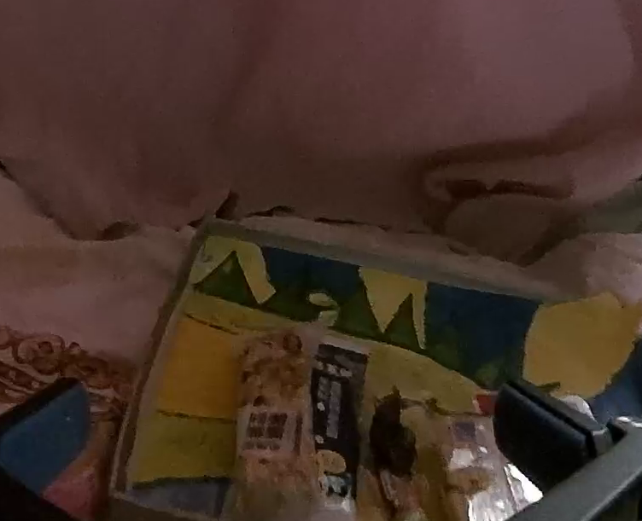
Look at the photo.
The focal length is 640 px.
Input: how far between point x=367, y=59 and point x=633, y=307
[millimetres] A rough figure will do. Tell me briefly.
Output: Close to 328 mm.
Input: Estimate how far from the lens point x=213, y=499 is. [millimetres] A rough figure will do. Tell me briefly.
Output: Maybe 287 mm.
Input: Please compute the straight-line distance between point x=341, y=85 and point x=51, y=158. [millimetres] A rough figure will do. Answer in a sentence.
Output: I get 279 mm.
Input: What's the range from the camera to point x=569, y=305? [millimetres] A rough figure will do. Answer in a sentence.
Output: I'd say 481 mm.
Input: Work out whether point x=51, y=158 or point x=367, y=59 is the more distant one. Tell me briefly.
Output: Looks like point x=367, y=59.
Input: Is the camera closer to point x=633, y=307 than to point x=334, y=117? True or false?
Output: True.
